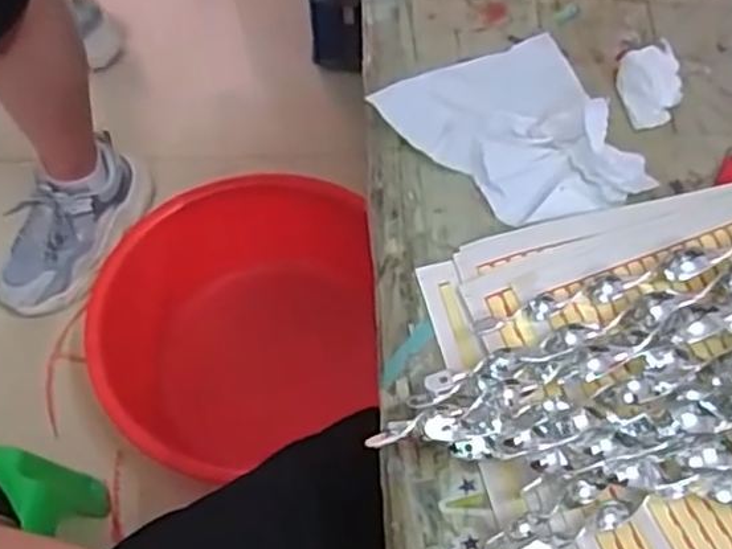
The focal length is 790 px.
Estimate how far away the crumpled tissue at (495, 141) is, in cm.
44.5
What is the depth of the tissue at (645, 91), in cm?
46.8
